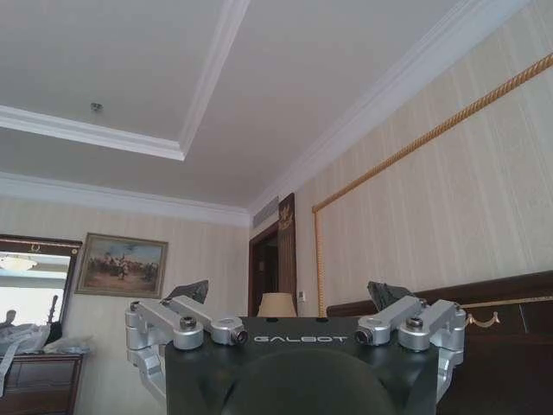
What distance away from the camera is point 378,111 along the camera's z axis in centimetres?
221.7

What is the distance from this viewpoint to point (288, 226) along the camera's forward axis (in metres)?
3.19

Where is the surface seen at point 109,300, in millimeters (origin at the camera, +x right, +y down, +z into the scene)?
(-1629, 909, 3362)

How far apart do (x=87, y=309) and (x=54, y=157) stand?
146.6cm

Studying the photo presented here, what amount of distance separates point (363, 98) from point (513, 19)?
0.95 m

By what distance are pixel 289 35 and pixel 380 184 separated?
1017 millimetres

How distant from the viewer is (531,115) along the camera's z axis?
1319 mm

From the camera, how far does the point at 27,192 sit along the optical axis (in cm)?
337.8

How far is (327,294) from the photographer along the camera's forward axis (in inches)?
96.37

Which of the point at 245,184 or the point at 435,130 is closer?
the point at 435,130

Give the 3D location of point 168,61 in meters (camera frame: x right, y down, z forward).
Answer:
(-0.658, -0.943, 2.144)

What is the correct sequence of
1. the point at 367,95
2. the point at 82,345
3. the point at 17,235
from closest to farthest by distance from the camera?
the point at 367,95, the point at 82,345, the point at 17,235

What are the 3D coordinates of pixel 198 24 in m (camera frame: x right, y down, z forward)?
(-0.416, -1.041, 1.890)

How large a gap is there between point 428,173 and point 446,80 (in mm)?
486

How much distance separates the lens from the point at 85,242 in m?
3.44

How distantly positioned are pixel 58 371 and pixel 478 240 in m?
3.04

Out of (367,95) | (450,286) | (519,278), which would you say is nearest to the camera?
(519,278)

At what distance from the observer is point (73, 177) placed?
3.42m

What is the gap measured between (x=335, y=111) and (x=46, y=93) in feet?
6.88

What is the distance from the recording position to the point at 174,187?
3.65m

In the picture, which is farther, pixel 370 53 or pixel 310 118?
pixel 310 118

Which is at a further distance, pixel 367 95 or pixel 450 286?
pixel 367 95

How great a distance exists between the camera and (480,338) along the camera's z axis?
1323mm
